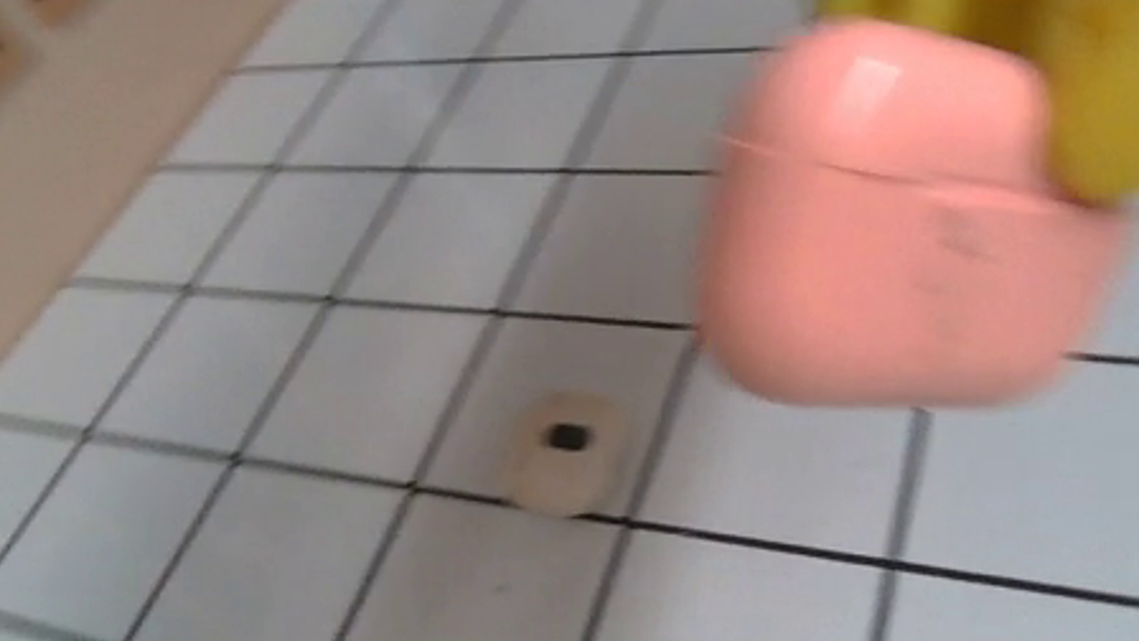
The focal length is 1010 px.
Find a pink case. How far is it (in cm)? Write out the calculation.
Location: (896, 255)
Endpoints: (882, 403), (958, 42)
Size in the image = sqrt((958 - 882)**2 + (403 - 42)**2) = 369 px
True size ~ 4.1 cm
Distance = focal length * true size / size in the image = 1010 * 4.1 / 369 = 11.2 cm
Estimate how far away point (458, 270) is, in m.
0.507
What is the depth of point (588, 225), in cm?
50.2
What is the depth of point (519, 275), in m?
0.492
